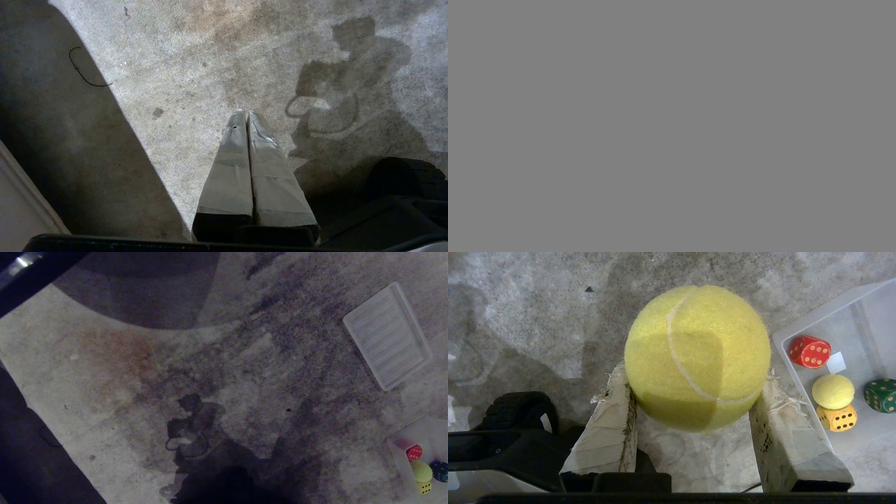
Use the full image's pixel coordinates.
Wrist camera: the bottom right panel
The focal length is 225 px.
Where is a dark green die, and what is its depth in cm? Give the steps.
Pixel: (881, 395)
Endpoints: (879, 378), (879, 412)
Apparent size = 412 - 378 = 34 px
Physical size ≈ 6.4 cm
Distance from the camera = focal length × physical size / apparent size = 225 × 6.4 / 34 = 42.4 cm
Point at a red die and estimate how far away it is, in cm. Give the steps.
Pixel: (810, 351)
Endpoints: (805, 367), (814, 336)
Apparent size = √((814 - 805)² + (367 - 336)²) = 32 px
Physical size ≈ 5.3 cm
Distance from the camera = focal length × physical size / apparent size = 225 × 5.3 / 32 = 37.3 cm
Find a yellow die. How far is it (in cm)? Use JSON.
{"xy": [837, 417], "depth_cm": 40.8}
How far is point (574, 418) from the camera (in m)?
0.499
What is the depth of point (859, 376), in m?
0.439
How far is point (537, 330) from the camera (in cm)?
43.4
